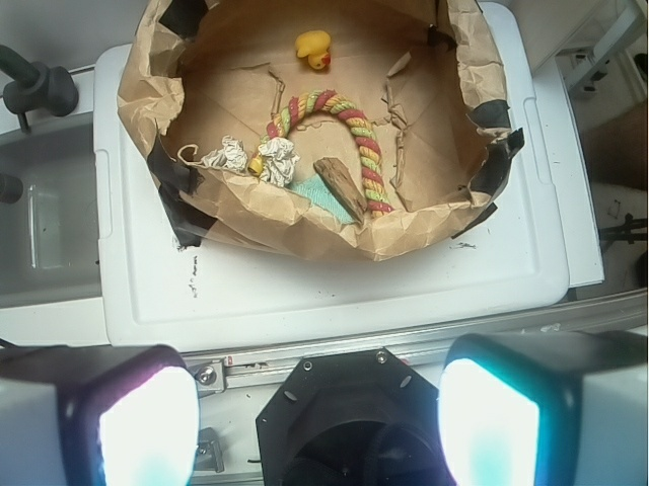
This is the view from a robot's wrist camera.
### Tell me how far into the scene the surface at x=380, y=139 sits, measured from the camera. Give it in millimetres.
293 mm

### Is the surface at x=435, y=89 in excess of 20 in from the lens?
no

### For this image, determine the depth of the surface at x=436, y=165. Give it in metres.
0.286 m

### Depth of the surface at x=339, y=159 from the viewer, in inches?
11.4 in

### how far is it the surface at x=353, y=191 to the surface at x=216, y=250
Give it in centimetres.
12.9 cm

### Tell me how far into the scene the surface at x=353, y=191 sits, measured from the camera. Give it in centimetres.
28.1 cm

